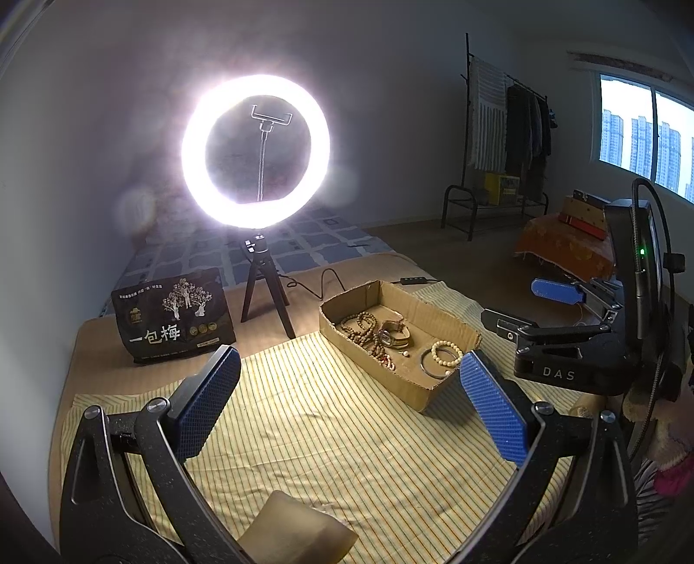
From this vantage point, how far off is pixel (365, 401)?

0.369 meters, roughly.

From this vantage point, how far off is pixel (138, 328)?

0.376 meters, roughly.

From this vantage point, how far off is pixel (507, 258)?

1.627 meters, roughly.

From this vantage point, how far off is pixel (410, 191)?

2.118 meters, roughly.

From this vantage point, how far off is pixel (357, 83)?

1.541 meters, roughly.

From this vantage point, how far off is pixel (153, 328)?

0.389 meters, roughly.

